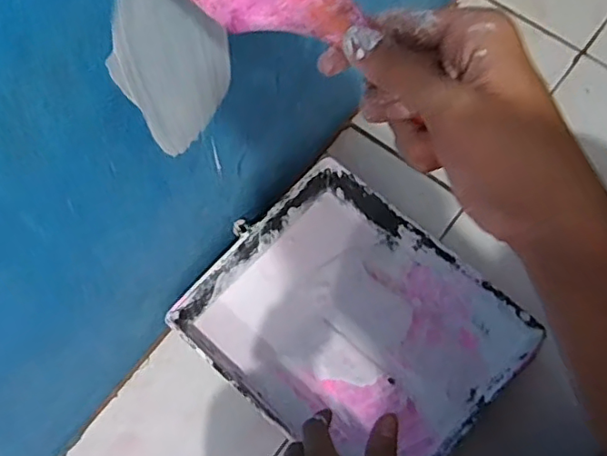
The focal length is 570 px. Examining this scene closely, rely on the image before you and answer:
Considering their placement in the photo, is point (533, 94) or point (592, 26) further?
point (592, 26)

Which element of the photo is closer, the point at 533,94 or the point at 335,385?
the point at 533,94

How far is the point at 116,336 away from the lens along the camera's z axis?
59.1 cm

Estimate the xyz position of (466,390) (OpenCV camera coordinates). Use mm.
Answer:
(185, 186, 644)

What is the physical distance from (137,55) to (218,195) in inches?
9.68

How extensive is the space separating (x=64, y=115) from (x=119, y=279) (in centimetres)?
20.6

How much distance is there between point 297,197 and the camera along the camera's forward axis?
71.6 cm

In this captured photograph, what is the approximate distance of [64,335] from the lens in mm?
499

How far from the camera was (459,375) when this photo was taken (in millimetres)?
652

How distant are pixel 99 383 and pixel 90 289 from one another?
0.190 metres

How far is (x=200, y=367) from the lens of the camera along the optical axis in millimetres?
673

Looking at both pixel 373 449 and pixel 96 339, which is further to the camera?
pixel 96 339

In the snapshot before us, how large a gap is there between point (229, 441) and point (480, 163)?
1.713 feet

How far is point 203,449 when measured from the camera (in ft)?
2.132

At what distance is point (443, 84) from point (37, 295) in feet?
1.122

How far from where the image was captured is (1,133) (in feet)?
1.028

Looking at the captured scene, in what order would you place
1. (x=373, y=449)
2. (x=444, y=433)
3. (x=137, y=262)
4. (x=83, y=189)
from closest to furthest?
(x=373, y=449)
(x=83, y=189)
(x=137, y=262)
(x=444, y=433)

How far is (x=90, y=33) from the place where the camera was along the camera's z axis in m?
0.330

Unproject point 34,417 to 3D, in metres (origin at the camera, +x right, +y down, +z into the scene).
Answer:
(-0.268, 0.189, 0.545)

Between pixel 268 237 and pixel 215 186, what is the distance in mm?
156

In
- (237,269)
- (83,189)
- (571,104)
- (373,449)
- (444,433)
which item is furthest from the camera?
(571,104)

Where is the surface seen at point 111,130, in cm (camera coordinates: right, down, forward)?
(-13.0, -6.5, 38.9)

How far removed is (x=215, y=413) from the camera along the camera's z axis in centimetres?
66.1
